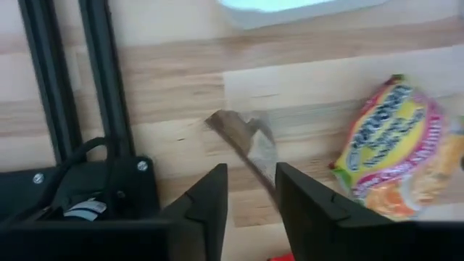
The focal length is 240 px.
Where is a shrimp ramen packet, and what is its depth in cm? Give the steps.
Pixel: (395, 167)
Opposite edges: (356, 121), (446, 186)
Apparent span = sqrt((446 - 356)^2 + (186 - 121)^2) = 111 px
Actual span: about 10.4 cm
Distance = focal length * actual span / apparent span = 240 * 10.4 / 111 = 22.5 cm
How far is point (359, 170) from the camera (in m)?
0.22
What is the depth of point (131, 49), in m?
0.24
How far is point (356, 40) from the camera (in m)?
0.24
